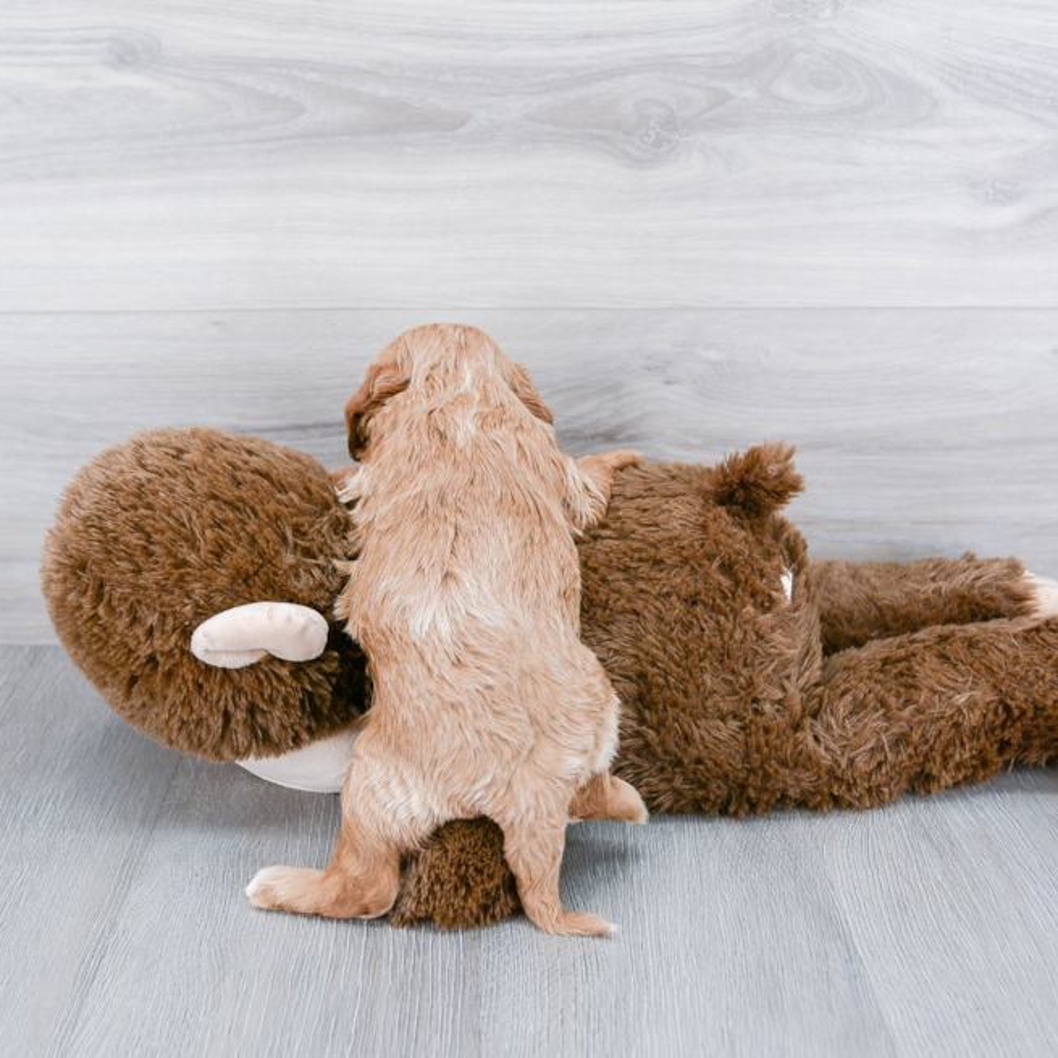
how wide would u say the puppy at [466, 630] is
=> My estimate is 10.2 centimeters.
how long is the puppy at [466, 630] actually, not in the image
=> Probably 26.5 centimeters.
